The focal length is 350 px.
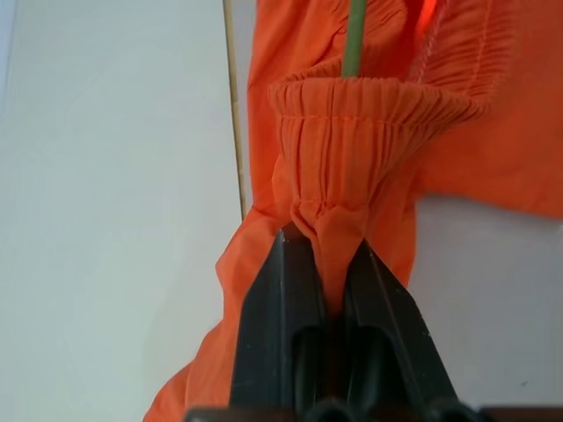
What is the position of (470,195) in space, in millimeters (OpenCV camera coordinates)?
(109, -10, 199)

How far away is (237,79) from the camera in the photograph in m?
0.330

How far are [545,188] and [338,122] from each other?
0.605ft

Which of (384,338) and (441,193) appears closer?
(384,338)

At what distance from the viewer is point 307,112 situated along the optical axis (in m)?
0.066

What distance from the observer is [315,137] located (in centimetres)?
6.6

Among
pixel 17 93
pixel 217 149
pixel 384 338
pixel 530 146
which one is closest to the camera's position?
pixel 384 338

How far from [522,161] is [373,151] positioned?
0.569 ft

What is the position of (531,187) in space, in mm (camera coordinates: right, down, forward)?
(139, -14, 192)

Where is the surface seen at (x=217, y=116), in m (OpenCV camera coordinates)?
(-0.061, -0.092, 0.332)

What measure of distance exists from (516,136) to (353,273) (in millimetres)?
179

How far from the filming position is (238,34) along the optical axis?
344mm

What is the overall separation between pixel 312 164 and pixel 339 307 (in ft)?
0.091

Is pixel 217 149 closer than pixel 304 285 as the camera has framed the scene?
No

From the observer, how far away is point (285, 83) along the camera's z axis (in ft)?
0.225

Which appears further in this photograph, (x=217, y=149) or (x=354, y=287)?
(x=217, y=149)

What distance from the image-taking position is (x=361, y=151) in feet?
0.211

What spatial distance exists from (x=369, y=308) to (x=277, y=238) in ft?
0.073

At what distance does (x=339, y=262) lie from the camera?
6.6cm

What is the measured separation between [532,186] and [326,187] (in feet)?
0.594

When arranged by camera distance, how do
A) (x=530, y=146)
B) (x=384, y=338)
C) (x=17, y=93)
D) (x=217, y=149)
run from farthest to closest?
1. (x=17, y=93)
2. (x=217, y=149)
3. (x=530, y=146)
4. (x=384, y=338)

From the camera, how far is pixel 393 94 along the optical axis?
0.062 meters

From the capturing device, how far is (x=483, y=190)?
0.649ft
